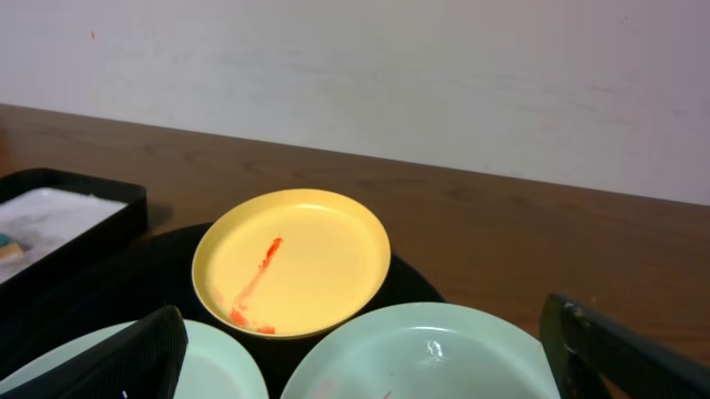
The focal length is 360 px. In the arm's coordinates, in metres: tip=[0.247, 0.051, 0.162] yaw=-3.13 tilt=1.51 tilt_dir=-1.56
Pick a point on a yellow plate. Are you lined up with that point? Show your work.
Yellow plate: pixel (292, 259)
Where the gripper would land if lowered straight down: below the picture
Gap right in the picture ≈ -0.054 m
Gap up in the picture ≈ 0.210 m
Picture right, in the arm's axes = (cos(yaw), sin(yaw)) = (cos(-3.13), sin(-3.13)) = (-1.000, -0.012)
Picture up, in the arm's axes = (-sin(yaw), cos(yaw)) = (0.012, -1.000)
Move = gap right × picture right + gap up × picture up = -0.054 × (-1.000, -0.012) + 0.210 × (0.012, -1.000) = (0.057, -0.209) m
Target = tip + move = (0.247, 0.051) + (0.057, -0.209) = (0.304, -0.158) m
Distance to move = √(0.057² + (-0.209)²) = 0.217 m
Lined up (within 0.02 m)? 0.217 ≥ 0.02, so no
